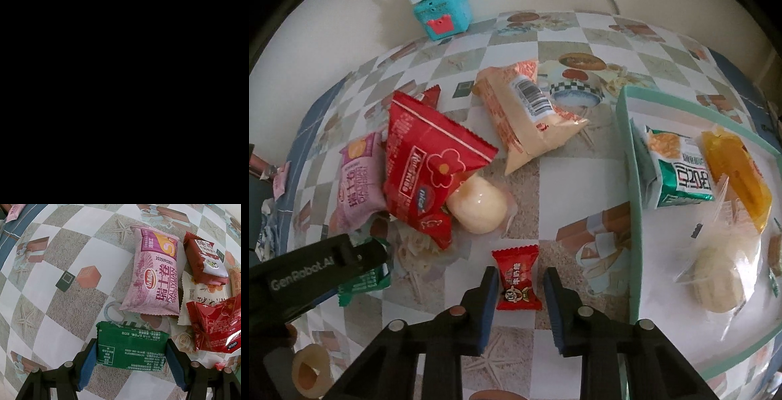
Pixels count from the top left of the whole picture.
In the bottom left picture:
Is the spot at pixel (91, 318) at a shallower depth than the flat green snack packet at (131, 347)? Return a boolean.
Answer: False
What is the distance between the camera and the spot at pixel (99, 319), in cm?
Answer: Depth: 13.4cm.
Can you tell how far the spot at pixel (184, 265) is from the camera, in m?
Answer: The spot at pixel (184, 265) sits about 0.140m away.
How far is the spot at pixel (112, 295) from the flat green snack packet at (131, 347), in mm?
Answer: It's about 62mm.
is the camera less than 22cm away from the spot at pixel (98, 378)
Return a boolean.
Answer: True
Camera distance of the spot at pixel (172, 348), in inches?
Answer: That's 3.5in.
